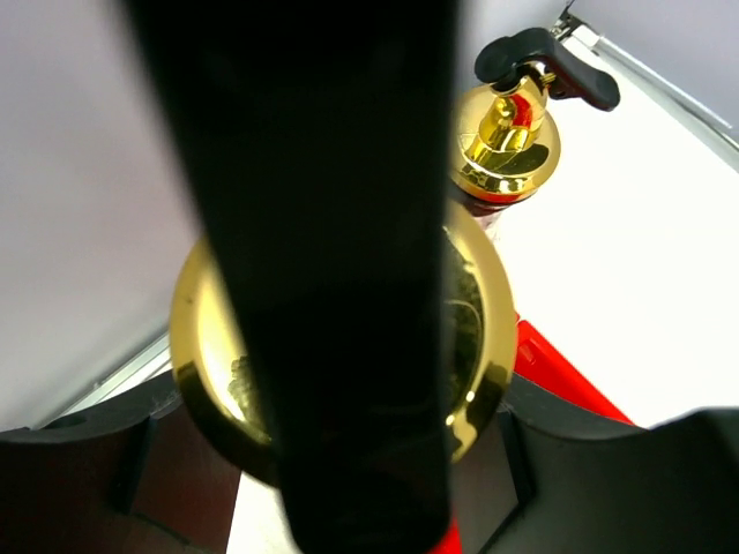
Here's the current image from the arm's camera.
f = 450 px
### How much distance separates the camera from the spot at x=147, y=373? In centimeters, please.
36.1 cm.

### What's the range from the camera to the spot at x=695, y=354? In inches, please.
15.2 in from the camera.

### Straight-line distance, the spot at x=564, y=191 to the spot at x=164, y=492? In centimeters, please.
About 43.4 cm apart.

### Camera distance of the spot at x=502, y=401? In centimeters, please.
About 8.5 cm from the camera.

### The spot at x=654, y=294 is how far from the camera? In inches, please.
It's 15.8 in away.

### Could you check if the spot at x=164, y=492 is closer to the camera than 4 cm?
no

